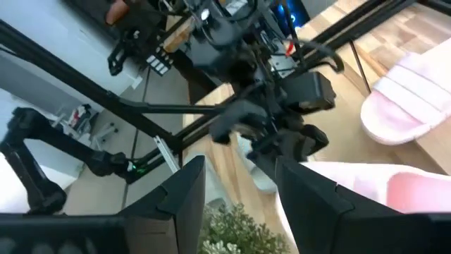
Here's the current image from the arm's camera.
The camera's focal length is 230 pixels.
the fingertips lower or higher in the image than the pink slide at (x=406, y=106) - Lower.
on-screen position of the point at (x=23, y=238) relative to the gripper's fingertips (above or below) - Below.
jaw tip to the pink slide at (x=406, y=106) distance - 34 centimeters.
